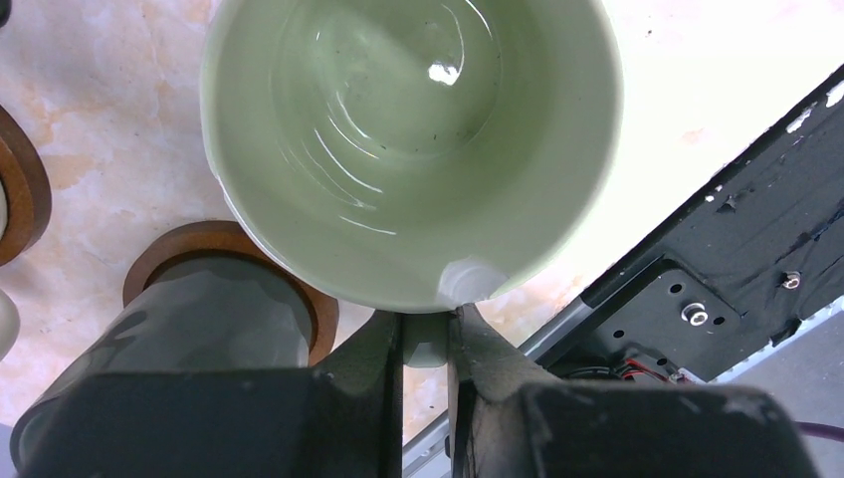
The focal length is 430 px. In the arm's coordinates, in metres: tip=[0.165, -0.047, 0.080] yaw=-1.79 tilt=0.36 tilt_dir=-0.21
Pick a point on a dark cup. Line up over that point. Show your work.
Dark cup: at (199, 318)
Spot straight below the gripper: (429, 294)
Error right in the picture ≈ -0.091 m
Error up in the picture ≈ -0.021 m
Picture right, in the arm's axes = (cos(yaw), sin(yaw)) = (cos(-1.79), sin(-1.79)) = (-0.217, -0.976)
Picture up, in the arm's axes = (-sin(yaw), cos(yaw)) = (0.976, -0.217)
Move = error right · picture right + error up · picture up = -0.091 · (-0.217, -0.976) + (-0.021) · (0.976, -0.217) = (-0.001, 0.093) m
Goal = tip + move = (0.165, -0.047) + (-0.001, 0.093) = (0.164, 0.046) m
Length of the move = √((-0.001)² + 0.093²) = 0.093 m
Lined up to begin with (within 0.02 m)? 0.093 ≥ 0.02, so no
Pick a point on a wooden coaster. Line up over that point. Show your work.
Wooden coaster: at (320, 312)
Spot straight below the gripper: (429, 294)
Error right in the picture ≈ -0.056 m
Error up in the picture ≈ -0.056 m
Picture right, in the arm's axes = (cos(yaw), sin(yaw)) = (cos(-1.79), sin(-1.79)) = (-0.217, -0.976)
Picture up, in the arm's axes = (-sin(yaw), cos(yaw)) = (0.976, -0.217)
Move = error right · picture right + error up · picture up = -0.056 · (-0.217, -0.976) + (-0.056) · (0.976, -0.217) = (-0.043, 0.067) m
Goal = tip + move = (0.165, -0.047) + (-0.043, 0.067) = (0.122, 0.020) m
Length of the move = √((-0.043)² + 0.067²) = 0.080 m
Lined up to begin with (within 0.02 m)? 0.080 ≥ 0.02, so no
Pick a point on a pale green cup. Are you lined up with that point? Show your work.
Pale green cup: at (413, 149)
Spot straight below the gripper: (429, 294)
Error right in the picture ≈ -0.007 m
Error up in the picture ≈ 0.034 m
Picture right, in the arm's axes = (cos(yaw), sin(yaw)) = (cos(-1.79), sin(-1.79)) = (-0.217, -0.976)
Picture up, in the arm's axes = (-sin(yaw), cos(yaw)) = (0.976, -0.217)
Move = error right · picture right + error up · picture up = -0.007 · (-0.217, -0.976) + 0.034 · (0.976, -0.217) = (0.035, -0.001) m
Goal = tip + move = (0.165, -0.047) + (0.035, -0.001) = (0.200, -0.048) m
Length of the move = √(0.035² + (-0.001)²) = 0.035 m
Lined up (within 0.02 m)? 0.035 ≥ 0.02, so no
